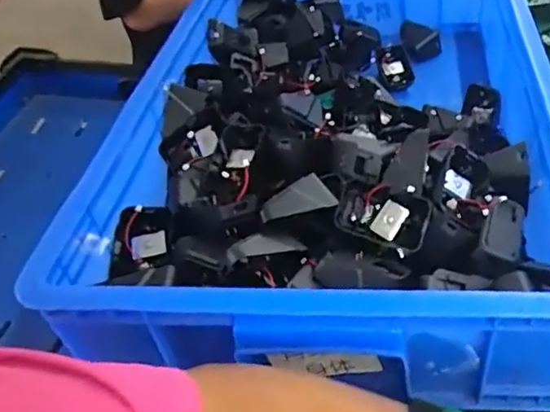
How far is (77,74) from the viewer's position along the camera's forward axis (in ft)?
3.60

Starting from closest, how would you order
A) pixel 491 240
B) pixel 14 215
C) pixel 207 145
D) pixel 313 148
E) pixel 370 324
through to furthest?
pixel 370 324
pixel 491 240
pixel 313 148
pixel 207 145
pixel 14 215

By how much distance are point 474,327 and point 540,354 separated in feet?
0.20

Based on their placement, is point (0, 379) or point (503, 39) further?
point (503, 39)

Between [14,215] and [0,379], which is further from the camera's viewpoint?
[14,215]

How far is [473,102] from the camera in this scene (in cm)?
63.7

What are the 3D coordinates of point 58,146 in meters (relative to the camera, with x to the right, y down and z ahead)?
(-0.374, -0.108, 1.093)

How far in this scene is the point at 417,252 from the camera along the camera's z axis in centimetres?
42.7

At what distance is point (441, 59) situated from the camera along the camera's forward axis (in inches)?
31.74

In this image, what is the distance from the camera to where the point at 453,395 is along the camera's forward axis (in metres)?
0.44

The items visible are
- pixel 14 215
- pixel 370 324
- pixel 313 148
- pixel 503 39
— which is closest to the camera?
pixel 370 324

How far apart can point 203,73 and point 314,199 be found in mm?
254

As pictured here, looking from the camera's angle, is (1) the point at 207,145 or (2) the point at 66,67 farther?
(2) the point at 66,67

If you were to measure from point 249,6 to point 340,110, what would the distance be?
0.26 m

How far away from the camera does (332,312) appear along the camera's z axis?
360 millimetres

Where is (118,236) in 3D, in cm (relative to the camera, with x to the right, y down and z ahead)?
(-12.3, 2.4, 49.5)

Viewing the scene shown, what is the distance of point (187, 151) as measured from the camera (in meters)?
0.57

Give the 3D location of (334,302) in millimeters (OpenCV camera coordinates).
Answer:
(39, 61, 361)

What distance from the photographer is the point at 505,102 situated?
62.8 centimetres

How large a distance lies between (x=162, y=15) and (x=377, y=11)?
42.1cm

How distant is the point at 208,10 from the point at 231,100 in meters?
0.15

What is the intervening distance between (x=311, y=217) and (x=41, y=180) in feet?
2.40

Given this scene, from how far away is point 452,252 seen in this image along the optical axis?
1.398 ft
